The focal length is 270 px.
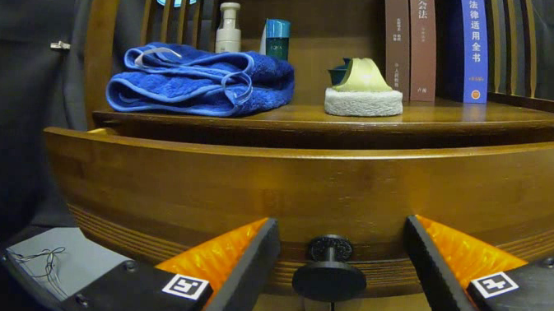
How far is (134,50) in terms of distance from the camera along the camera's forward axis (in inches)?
9.86

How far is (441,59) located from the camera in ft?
1.26

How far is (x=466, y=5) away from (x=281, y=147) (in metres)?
0.35

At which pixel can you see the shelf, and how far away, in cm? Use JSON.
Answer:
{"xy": [338, 124], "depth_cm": 19.4}

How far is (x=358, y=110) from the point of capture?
21.3 cm

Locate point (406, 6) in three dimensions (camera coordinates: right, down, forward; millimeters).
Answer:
(173, -240, 291)

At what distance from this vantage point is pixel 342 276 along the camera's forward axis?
0.11m

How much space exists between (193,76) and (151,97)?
0.05 metres

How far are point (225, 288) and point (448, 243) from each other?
9.7cm

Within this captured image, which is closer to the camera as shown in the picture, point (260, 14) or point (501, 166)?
point (501, 166)

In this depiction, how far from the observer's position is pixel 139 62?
24.3 centimetres

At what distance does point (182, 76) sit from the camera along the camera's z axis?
230mm

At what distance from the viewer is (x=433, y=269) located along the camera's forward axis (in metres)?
0.09

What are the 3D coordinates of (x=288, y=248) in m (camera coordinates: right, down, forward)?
(0.004, 0.068, 0.162)

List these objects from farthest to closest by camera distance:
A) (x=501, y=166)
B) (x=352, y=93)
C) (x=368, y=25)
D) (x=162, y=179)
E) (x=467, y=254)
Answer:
(x=368, y=25) → (x=352, y=93) → (x=162, y=179) → (x=501, y=166) → (x=467, y=254)

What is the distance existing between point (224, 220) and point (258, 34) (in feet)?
1.55

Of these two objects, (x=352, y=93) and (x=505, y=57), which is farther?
(x=505, y=57)

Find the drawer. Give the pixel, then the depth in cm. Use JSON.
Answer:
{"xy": [338, 188], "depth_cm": 14.2}

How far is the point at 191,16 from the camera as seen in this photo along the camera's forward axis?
422 millimetres
